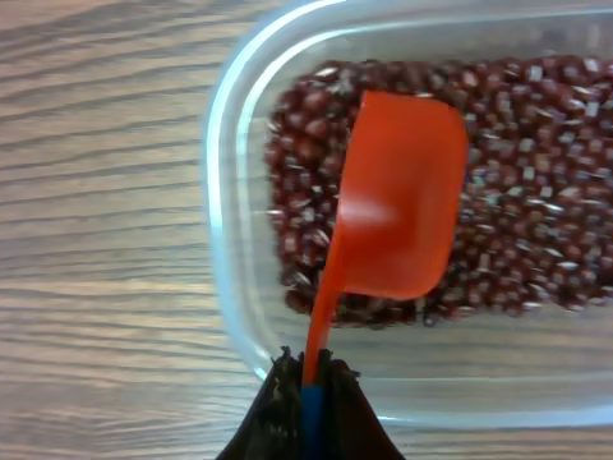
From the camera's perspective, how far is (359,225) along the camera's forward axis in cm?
11.2

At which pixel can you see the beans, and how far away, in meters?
(556,192), 0.149 meters

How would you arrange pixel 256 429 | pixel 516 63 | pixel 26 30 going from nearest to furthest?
pixel 256 429
pixel 516 63
pixel 26 30

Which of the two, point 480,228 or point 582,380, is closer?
point 480,228

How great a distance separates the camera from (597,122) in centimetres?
13.7

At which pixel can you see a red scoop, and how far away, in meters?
[392,210], 0.113 meters

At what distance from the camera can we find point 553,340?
182 millimetres

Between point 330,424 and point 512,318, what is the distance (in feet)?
0.463

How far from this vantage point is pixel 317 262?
156 mm

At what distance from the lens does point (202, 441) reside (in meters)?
0.208

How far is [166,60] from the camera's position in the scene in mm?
173

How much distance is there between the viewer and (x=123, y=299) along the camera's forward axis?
0.197 m

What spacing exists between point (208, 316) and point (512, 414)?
150mm

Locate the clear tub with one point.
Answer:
(230, 267)

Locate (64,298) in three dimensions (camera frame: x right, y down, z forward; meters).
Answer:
(-0.114, 0.032, 0.199)

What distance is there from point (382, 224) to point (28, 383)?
0.203m

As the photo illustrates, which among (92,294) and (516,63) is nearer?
(516,63)

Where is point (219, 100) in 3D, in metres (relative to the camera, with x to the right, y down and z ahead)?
(-0.036, -0.054, 0.174)

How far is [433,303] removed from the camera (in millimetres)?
155

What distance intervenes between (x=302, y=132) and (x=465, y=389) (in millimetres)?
139
